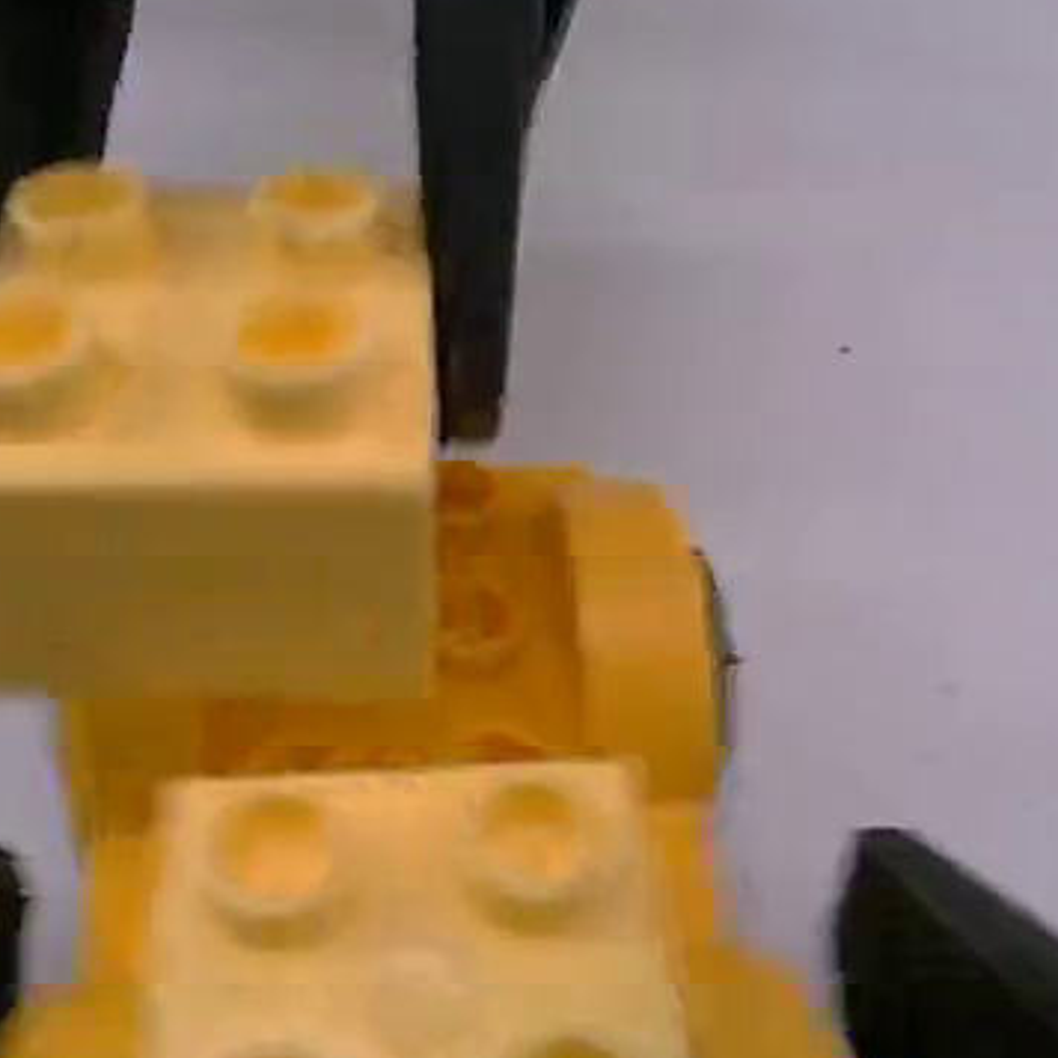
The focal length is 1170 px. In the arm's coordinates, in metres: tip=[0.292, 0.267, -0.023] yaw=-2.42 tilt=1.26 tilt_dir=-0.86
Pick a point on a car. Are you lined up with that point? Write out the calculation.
Car: pixel (643, 643)
Spot straight below the gripper: (440, 901)
Gap right in the image ≈ 0.016 m
Gap up in the image ≈ 0.015 m
Image right, in the arm's axes = (cos(yaw), sin(yaw)) = (cos(-2.42), sin(-2.42)) = (-0.751, -0.661)
Image up, in the arm's axes = (-sin(yaw), cos(yaw)) = (0.661, -0.751)
Move = gap right × image right + gap up × image up = 0.016 × (-0.751, -0.661) + 0.015 × (0.661, -0.751) = (-0.002, -0.022) m
Goal = tip + move = (0.292, 0.267) + (-0.002, -0.022) = (0.290, 0.245) m
Length of the move = √((-0.002)² + (-0.022)²) = 0.022 m
Lined up (within 0.02 m)? 0.022 ≥ 0.02, so no
